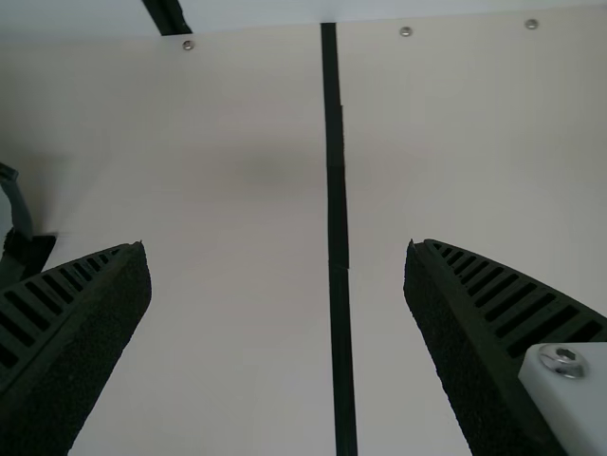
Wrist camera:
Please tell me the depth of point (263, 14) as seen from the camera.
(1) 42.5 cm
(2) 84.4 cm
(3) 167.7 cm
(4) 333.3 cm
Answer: (1)
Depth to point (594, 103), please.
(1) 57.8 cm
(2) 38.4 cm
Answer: (2)
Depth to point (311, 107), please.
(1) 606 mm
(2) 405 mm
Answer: (2)
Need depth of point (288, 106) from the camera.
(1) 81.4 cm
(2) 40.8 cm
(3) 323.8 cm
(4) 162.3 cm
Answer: (2)
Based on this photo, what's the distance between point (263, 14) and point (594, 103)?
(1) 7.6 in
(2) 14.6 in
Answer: (2)
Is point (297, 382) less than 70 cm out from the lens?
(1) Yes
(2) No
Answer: (1)
